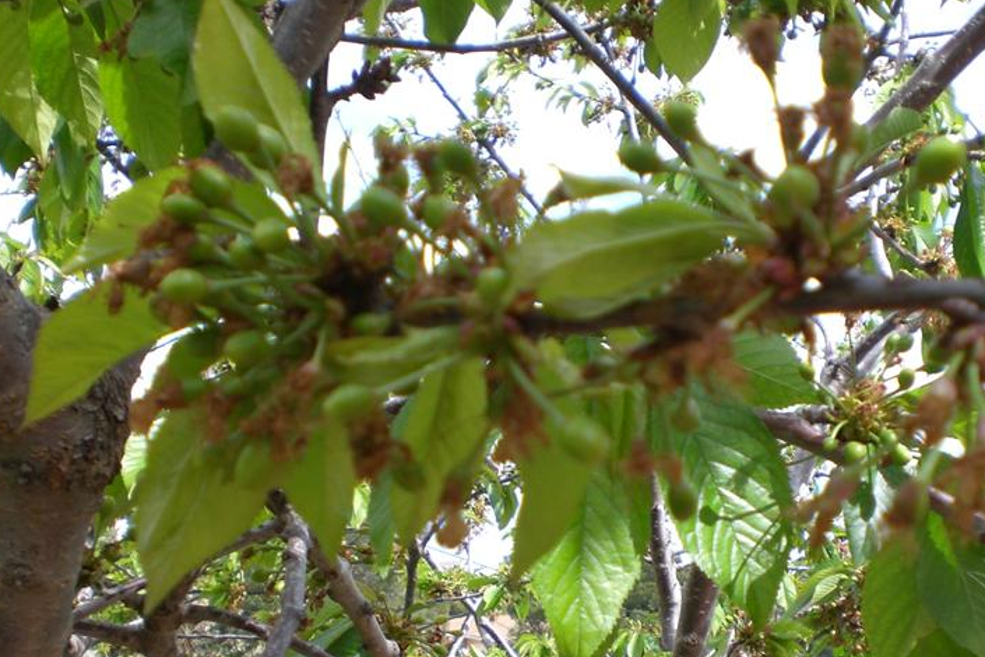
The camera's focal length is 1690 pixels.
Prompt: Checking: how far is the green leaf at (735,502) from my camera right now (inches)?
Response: 27.8 in

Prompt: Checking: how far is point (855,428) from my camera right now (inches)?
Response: 29.9 in

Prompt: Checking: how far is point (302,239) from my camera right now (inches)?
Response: 21.8 in

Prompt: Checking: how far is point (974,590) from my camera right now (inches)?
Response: 26.4 in

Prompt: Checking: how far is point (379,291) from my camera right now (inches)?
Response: 21.6 in

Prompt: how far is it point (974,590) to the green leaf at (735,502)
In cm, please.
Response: 10.4 cm

